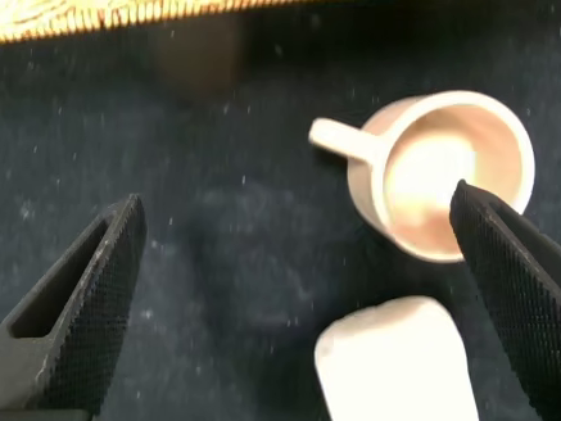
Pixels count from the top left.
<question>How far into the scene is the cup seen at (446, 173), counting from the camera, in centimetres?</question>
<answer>16.2 centimetres.</answer>
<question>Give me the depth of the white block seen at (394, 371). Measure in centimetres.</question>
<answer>16.8 centimetres.</answer>
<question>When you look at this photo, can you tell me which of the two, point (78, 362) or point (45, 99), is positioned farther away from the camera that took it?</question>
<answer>Point (45, 99).</answer>
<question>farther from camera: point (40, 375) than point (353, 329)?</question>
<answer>No.</answer>
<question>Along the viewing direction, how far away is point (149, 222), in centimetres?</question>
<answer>16.5 centimetres.</answer>
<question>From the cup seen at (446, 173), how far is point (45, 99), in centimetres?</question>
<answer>15.5 centimetres.</answer>
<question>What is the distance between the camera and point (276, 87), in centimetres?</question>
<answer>16.1 centimetres.</answer>
